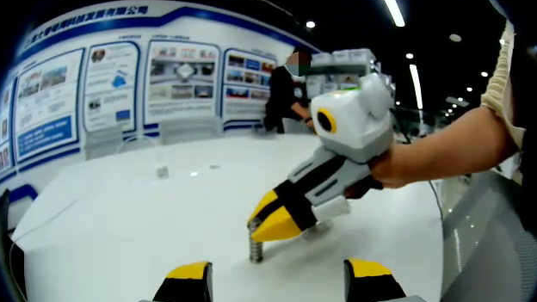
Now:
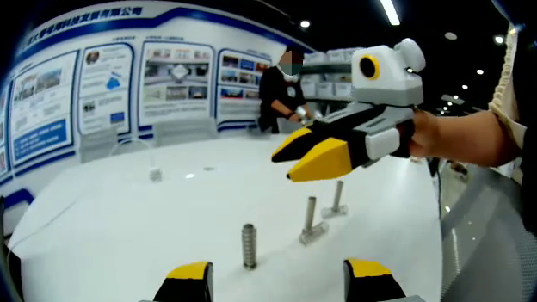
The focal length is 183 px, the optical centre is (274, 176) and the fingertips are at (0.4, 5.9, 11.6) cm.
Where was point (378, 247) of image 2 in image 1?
[380, 245]
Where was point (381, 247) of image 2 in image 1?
[384, 245]
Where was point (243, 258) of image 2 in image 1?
[250, 252]
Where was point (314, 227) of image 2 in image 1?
[318, 224]
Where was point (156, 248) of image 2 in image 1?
[160, 244]
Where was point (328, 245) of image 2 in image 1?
[332, 242]
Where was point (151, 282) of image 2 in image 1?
[155, 278]
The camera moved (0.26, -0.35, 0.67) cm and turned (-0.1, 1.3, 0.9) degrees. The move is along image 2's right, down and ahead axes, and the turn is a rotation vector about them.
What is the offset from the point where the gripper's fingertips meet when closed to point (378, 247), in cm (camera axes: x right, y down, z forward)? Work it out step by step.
Same point in image 1: (380, 245)
Lens distortion: too large to triangulate
Depth by eye ~ 21.7 cm
Right of the camera ~ 14.8 cm
Down from the camera ~ 10.1 cm
From the fingertips = (right, down, depth) - fingertips = (14.8, 10.1, 21.7) - (0.4, 5.9, 11.6) = (14.4, 4.2, 10.1) cm
Would closing now pinch that exact spot? no
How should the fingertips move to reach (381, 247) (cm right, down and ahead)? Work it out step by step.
Same point in image 1: (384, 245)
Lens distortion: too large to triangulate
Depth by eye ~ 21.7 cm
Right of the camera ~ 15.4 cm
Down from the camera ~ 10.2 cm
From the fingertips = (right, down, depth) - fingertips = (15.4, 10.2, 21.7) - (0.4, 5.9, 11.6) = (15.0, 4.3, 10.1) cm
Would closing now pinch that exact spot? no
